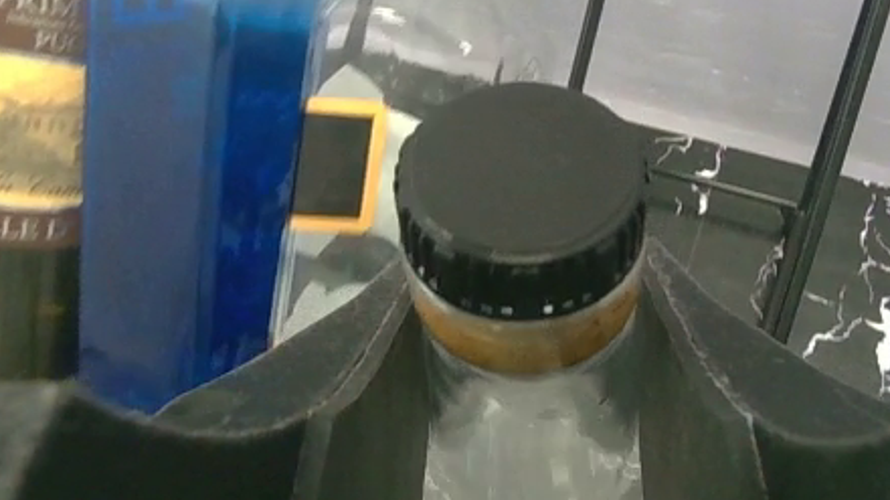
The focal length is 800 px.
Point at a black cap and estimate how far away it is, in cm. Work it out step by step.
Location: (524, 175)
Edge pixels: (397, 202), (644, 202)
Apparent span = 644 − 397 = 247 px
True span ≈ 3.1 cm
Depth = focal length × true span / apparent span = 800 × 3.1 / 247 = 10.0 cm
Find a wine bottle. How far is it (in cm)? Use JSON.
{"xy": [7, 104], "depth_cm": 28.0}
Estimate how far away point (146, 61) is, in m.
0.257
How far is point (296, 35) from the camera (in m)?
0.283
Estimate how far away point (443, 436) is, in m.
0.132
